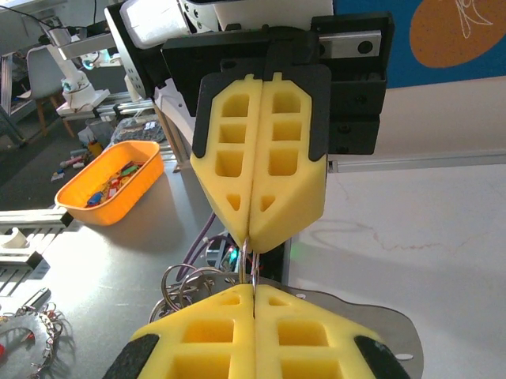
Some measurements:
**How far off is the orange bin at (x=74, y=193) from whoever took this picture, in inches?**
27.7 in

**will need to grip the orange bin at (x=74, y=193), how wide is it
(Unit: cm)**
24.2 cm

